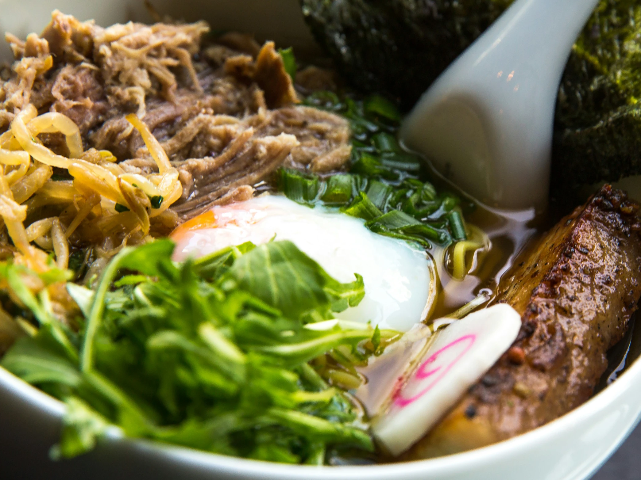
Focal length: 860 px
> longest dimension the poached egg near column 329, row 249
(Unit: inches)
approx. 2.3 inches
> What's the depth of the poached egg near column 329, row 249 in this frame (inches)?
approx. 7.8 inches
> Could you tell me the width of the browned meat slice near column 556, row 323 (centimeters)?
approx. 2.6 centimeters
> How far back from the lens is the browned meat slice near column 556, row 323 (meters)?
approx. 0.170 meters
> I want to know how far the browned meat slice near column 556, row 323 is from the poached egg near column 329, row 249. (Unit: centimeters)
approx. 5.6 centimeters
